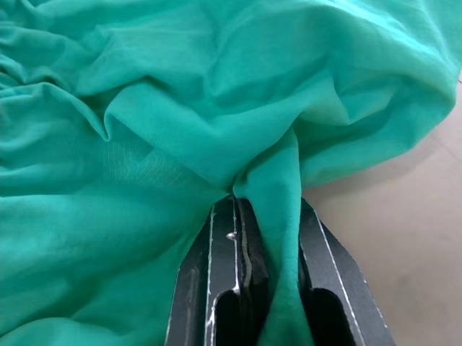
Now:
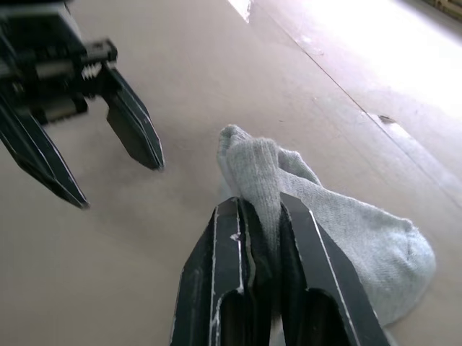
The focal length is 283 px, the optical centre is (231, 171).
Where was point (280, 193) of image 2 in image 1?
moved
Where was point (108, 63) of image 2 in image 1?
out of view
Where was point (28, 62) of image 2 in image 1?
out of view
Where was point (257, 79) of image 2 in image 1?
out of view
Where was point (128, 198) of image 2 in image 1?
out of view
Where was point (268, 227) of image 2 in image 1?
moved
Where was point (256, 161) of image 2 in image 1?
moved
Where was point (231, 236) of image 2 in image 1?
on the gripper
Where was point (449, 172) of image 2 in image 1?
out of view
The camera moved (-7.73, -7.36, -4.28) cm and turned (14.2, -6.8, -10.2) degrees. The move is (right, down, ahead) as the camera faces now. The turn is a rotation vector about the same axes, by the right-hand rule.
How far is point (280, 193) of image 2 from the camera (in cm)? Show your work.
In image 1: it moved, so can't triangulate
Estimated depth ≈ 8.3 cm
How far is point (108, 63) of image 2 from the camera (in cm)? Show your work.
In image 1: out of view, so can't triangulate
Estimated depth ≈ 17.3 cm
